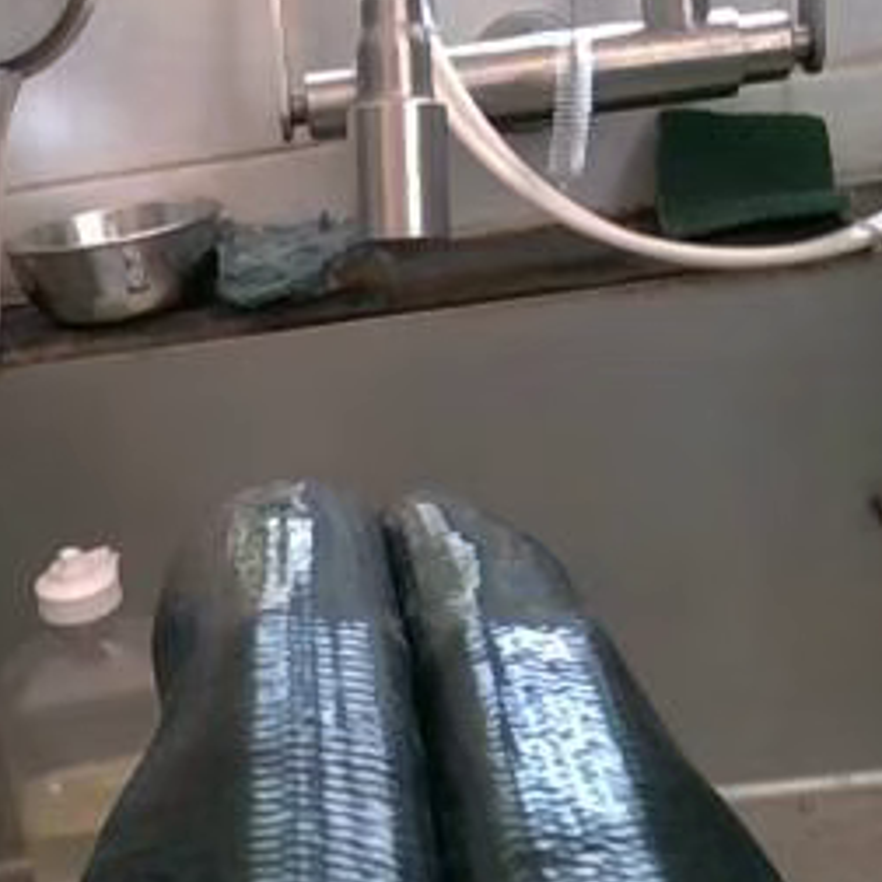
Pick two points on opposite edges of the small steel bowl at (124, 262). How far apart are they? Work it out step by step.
Actual size ≈ 7.3 cm
Endpoints: (23, 279), (216, 247)
Apparent size = √((216 - 23)² + (279 - 247)²) = 196 px
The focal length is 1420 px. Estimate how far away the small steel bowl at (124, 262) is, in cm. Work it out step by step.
Depth = focal length × actual size / apparent size = 1420 × 7.3 / 196 = 52.9 cm
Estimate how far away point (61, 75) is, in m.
0.554
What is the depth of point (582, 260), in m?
0.509
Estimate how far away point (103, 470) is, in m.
0.534
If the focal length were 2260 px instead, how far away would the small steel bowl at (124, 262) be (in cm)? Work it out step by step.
Depth = focal length × actual size / apparent size = 2260 × 7.3 / 196 = 84.2 cm
